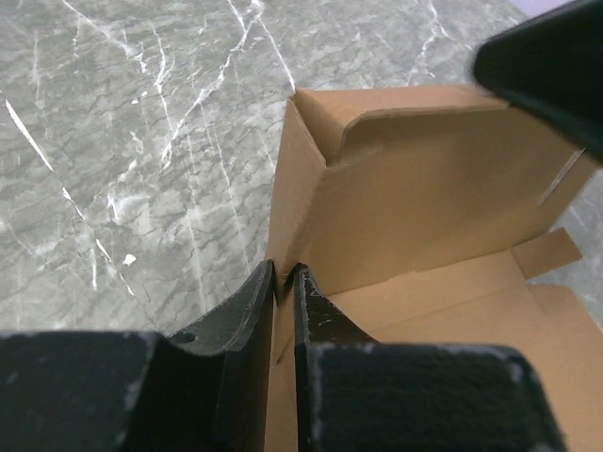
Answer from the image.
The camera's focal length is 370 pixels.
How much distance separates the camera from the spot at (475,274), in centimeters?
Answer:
26 centimeters
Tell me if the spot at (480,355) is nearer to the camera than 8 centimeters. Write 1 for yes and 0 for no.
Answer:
1
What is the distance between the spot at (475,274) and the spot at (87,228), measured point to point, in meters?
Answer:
0.25 meters
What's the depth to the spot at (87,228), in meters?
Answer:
0.21 meters
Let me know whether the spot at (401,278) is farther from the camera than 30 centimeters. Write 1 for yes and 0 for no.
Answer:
0
